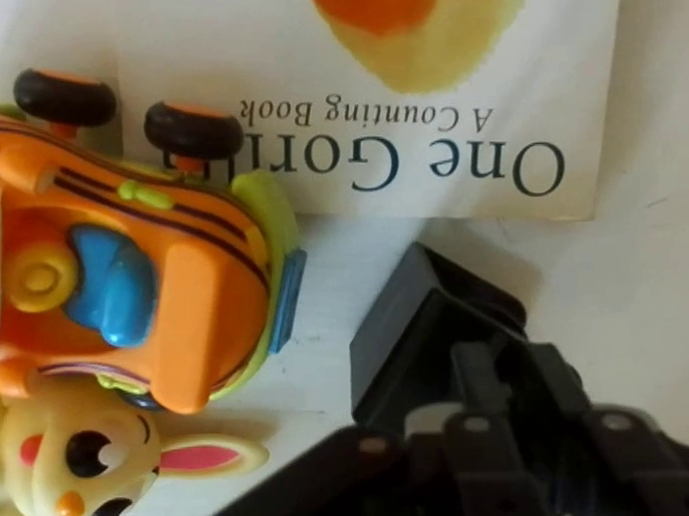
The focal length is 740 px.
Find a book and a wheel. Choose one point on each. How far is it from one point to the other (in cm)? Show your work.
Book: at (454, 82), depth ≈ 23.3 cm
Wheel: at (196, 131), depth ≈ 20.9 cm
Gap across the image ≈ 7.9 cm
Depth gap = 23.3 − 20.9 = 2.4 cm
Straight-line distance = √(gap across the image² + depth gap²) = √(7.9² + 2.4²) = 8.3 cm
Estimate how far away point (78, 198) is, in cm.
19.3
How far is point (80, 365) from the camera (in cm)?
21.0
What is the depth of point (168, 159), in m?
0.234
